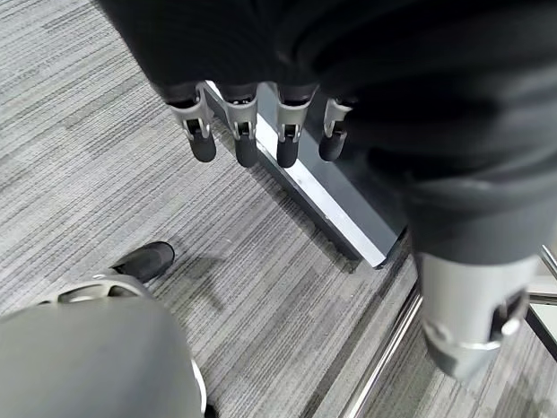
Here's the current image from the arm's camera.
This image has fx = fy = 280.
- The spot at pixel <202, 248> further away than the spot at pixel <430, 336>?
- yes
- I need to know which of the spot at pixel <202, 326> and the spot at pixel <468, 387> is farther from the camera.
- the spot at pixel <468, 387>
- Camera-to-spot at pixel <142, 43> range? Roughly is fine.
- around 71 mm
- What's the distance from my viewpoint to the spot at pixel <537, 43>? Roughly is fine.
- around 37 mm
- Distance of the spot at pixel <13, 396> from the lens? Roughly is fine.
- around 80 mm
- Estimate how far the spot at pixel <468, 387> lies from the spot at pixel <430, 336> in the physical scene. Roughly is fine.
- around 1069 mm
